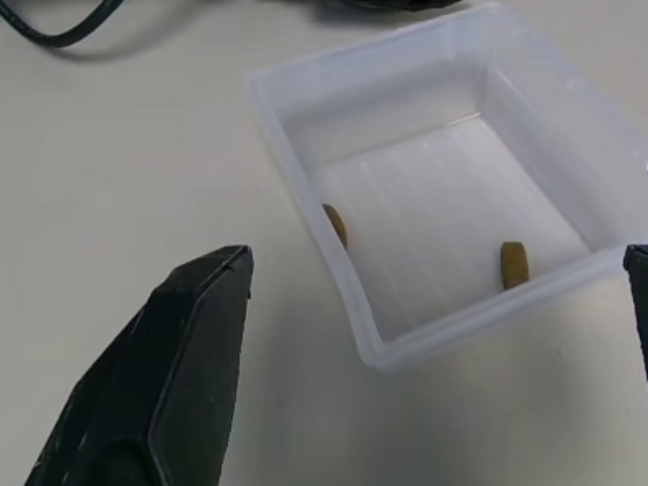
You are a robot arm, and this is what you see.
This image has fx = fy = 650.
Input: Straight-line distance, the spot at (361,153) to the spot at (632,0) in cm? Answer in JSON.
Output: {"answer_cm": 17.4}
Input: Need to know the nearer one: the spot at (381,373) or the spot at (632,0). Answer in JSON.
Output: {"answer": "spot at (381,373)"}
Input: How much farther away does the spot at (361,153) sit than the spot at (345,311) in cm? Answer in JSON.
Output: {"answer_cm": 4.2}
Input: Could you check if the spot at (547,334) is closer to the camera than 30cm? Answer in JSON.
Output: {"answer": true}
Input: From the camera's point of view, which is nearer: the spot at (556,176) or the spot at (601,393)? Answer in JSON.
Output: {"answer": "spot at (601,393)"}
